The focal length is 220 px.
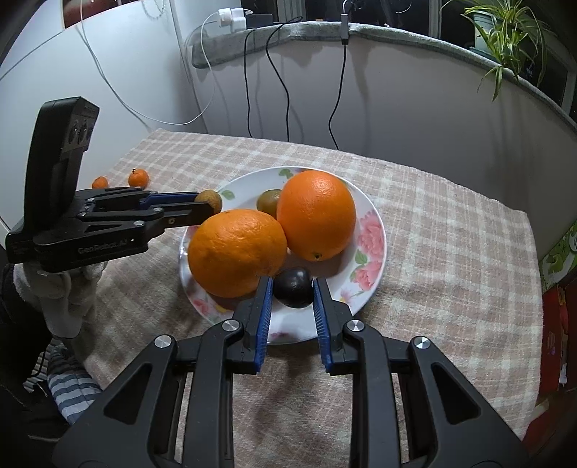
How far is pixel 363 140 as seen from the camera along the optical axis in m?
0.46

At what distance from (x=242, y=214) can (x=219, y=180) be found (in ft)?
0.56

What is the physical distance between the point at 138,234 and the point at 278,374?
0.14 metres

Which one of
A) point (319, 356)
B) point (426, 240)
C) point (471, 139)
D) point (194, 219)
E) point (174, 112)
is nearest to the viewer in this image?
point (319, 356)

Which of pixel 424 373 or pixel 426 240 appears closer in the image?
pixel 424 373

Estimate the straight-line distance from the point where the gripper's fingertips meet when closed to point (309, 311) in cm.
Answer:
3.6

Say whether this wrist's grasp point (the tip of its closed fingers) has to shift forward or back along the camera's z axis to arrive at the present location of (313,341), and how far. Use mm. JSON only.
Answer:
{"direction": "forward", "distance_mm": 23}

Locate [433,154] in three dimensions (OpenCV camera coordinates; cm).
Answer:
(31.1, -15.8, 39.1)

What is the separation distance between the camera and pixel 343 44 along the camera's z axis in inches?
11.12

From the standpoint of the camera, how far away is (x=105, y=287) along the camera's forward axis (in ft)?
0.63

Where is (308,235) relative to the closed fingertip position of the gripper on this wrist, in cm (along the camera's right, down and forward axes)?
(1.2, -3.1, 2.8)

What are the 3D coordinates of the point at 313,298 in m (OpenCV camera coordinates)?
(0.013, 0.039, 0.116)

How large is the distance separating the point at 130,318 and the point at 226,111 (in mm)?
573

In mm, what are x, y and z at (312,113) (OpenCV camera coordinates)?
(51, -262, 461)

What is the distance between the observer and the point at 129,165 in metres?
0.37

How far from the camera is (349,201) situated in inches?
6.48

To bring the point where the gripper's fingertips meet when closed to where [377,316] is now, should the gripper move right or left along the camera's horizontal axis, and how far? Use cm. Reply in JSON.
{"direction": "right", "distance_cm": 7.0}

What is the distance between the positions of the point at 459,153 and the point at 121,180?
2.292 ft

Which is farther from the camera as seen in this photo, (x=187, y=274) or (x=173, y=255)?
(x=173, y=255)

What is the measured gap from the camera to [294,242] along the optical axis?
0.17 m

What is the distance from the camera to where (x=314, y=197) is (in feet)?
0.52

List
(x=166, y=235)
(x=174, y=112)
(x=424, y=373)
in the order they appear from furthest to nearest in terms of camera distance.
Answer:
1. (x=174, y=112)
2. (x=166, y=235)
3. (x=424, y=373)

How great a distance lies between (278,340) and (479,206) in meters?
0.30

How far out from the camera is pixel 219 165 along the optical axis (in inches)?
12.44

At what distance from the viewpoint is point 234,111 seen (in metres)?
0.54

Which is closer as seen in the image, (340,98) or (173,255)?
(173,255)

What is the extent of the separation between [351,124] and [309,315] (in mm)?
428
